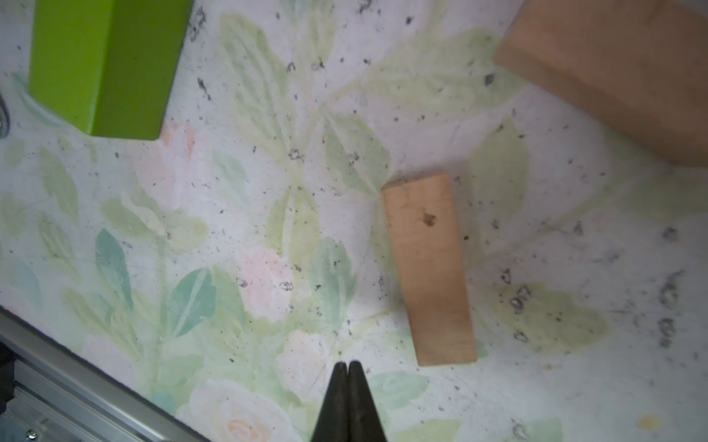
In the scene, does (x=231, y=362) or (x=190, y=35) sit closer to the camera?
(x=190, y=35)

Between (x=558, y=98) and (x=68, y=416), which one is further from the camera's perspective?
(x=68, y=416)

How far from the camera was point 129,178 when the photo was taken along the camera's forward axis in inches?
5.10

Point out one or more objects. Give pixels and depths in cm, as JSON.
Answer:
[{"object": "table", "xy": [230, 229], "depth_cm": 12.6}]

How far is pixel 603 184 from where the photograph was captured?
9.0cm

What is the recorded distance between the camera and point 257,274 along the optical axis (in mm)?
130

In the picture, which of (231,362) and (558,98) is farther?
(231,362)

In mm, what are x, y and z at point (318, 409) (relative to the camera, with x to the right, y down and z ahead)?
(-17, 96, 146)

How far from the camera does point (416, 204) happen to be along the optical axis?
91 mm

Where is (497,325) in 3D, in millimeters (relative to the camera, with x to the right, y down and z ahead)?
(68, 39, 113)

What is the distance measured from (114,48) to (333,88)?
0.077 metres

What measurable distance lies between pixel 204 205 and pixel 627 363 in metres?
0.204

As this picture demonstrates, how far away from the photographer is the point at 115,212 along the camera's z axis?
0.449ft

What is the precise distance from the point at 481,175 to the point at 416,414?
4.67 inches

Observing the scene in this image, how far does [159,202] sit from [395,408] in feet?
0.534

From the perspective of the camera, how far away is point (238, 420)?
161 mm

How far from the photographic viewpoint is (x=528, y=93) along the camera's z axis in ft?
0.289

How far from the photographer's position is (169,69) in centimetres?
10.7
